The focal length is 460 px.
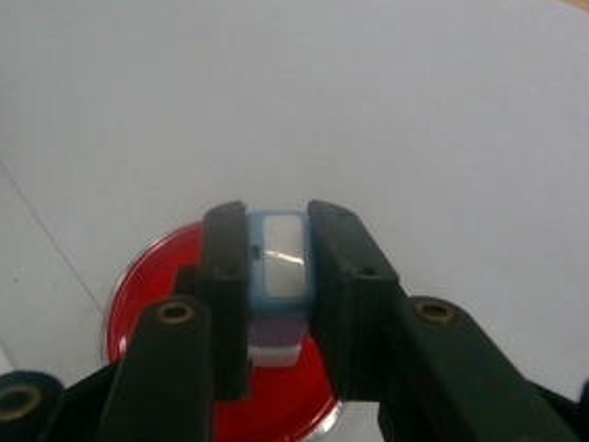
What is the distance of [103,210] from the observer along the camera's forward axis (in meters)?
0.17

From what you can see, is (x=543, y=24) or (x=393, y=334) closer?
(x=393, y=334)

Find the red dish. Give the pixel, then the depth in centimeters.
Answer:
(149, 288), 14.2 centimeters

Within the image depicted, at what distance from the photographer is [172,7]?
0.819 feet

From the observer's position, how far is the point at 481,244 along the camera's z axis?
0.591 ft

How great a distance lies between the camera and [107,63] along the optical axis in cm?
22.0

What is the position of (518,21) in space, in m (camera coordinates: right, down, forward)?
(0.121, -0.109, 0.263)

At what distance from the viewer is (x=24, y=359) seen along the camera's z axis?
138 millimetres

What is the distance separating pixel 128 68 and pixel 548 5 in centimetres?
23.5

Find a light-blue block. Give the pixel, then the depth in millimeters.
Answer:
(279,269), 91 millimeters

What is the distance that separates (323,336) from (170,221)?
10.4 centimetres

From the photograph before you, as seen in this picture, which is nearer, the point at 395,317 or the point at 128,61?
the point at 395,317

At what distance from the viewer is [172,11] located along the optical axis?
9.77 inches

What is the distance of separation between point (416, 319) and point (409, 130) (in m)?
0.15

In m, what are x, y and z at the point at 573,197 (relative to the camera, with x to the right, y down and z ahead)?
(0.110, -0.009, 0.196)

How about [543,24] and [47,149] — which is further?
[543,24]

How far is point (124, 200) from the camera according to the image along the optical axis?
0.578 feet

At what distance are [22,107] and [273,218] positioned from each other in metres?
0.17

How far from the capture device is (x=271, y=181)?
188 mm
